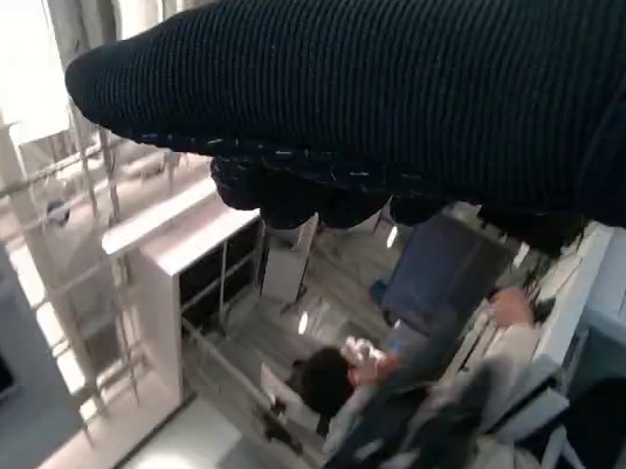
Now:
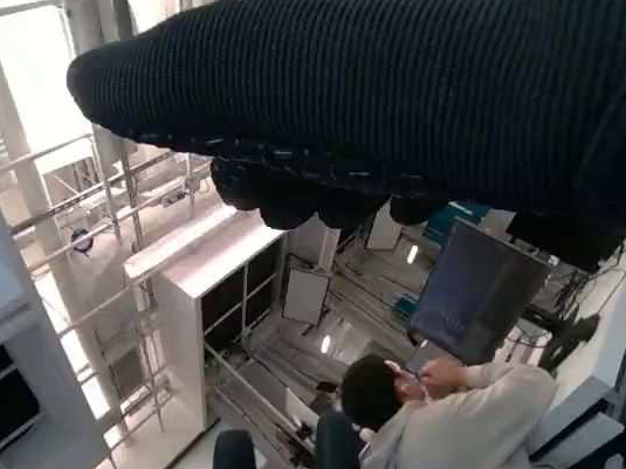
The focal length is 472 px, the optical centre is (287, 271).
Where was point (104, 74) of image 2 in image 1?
on the gripper
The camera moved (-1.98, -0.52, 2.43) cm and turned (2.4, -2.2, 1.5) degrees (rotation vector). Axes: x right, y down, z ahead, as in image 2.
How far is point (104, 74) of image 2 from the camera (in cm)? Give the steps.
Same point in image 1: it moves with the camera, so can't triangulate
Estimated depth: about 8.4 cm
